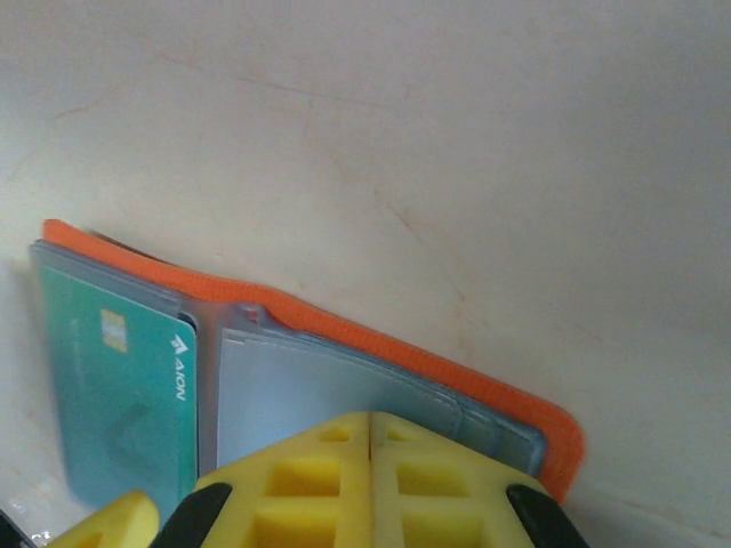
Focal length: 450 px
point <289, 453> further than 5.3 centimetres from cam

Yes.

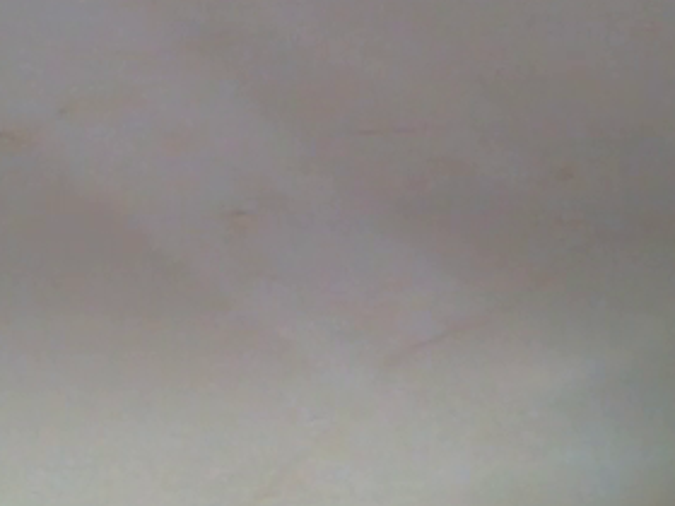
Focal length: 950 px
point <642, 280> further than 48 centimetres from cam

No.

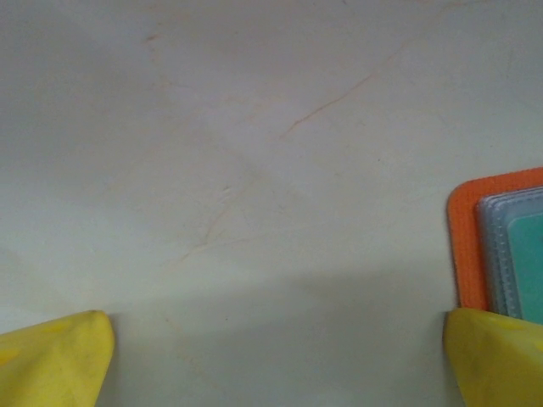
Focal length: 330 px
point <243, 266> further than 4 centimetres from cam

Yes.

